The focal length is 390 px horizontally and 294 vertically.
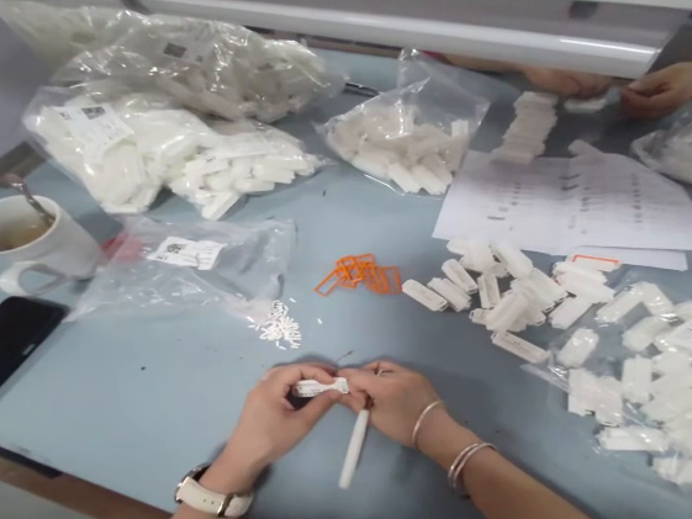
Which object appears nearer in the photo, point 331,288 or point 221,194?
point 331,288

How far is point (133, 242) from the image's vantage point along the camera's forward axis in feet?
1.702

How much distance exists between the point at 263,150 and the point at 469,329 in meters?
0.403

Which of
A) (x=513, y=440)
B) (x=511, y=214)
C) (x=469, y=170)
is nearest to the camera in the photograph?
(x=513, y=440)

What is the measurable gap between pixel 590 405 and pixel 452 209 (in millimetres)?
344

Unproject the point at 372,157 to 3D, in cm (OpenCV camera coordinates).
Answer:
(3.7, -17.8, 55.1)

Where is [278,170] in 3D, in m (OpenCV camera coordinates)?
(-0.089, -0.155, 0.560)

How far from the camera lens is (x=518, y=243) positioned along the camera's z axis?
0.475 meters

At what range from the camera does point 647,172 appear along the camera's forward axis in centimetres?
51.5

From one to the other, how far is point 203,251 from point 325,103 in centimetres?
43.5

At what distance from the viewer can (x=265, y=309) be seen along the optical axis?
0.452 metres

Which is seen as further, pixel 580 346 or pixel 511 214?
pixel 511 214

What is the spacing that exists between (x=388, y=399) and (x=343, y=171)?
1.406 feet

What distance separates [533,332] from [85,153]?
23.24 inches

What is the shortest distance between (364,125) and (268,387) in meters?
0.460

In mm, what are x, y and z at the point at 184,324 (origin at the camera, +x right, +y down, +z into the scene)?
(-181, 98, 446)

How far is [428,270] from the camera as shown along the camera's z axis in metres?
0.468

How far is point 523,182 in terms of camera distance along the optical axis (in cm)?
55.0

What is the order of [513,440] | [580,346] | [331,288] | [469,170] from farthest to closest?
[469,170] > [331,288] > [580,346] > [513,440]

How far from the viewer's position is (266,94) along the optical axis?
2.276ft

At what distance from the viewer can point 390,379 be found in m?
0.325

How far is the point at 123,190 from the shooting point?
0.543 metres
